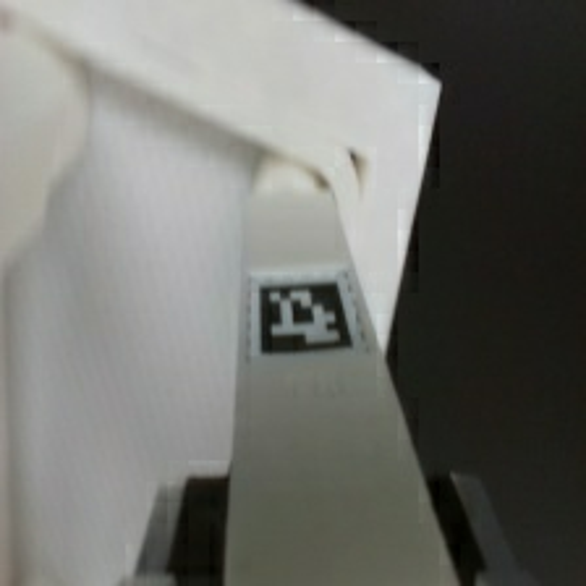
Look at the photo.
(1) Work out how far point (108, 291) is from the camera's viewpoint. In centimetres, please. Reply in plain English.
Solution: The camera is 19.4 cm from point (108, 291).
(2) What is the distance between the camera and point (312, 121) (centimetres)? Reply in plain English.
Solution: Approximately 14.3 cm.
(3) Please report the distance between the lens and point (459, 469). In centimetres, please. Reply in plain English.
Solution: 21.8 cm or so.
